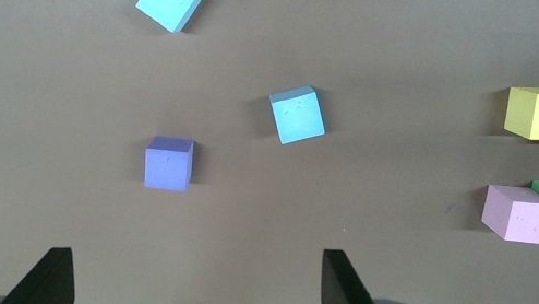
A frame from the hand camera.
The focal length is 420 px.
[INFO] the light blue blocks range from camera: 57.0 cm.
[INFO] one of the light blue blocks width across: 6.3 cm.
